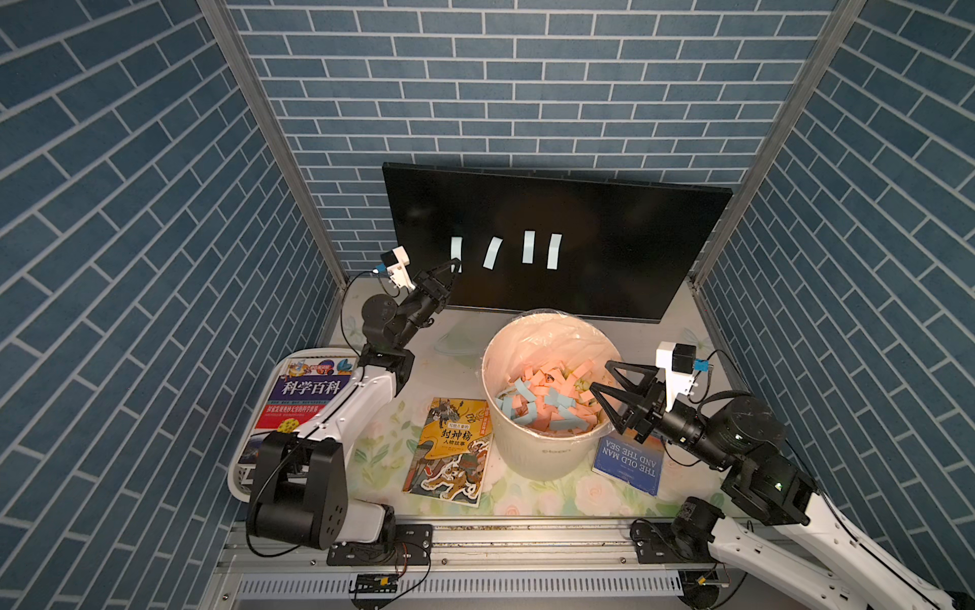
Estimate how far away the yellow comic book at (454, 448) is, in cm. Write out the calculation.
True span ≈ 17.4 cm
Edges: (419, 441), (490, 455)
Span in pixels = sqrt((490 - 419)^2 + (455 - 441)^2) = 72 px
Focal length ≈ 370 px
Depth = focal length * true span / span in pixels = 370 * 17.4 / 72 = 89.4 cm
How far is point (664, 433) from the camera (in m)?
0.53
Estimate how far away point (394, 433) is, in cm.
90.0
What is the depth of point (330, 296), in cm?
121.4
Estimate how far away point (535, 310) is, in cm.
75.0
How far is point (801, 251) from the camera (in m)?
0.84
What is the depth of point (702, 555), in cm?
66.5
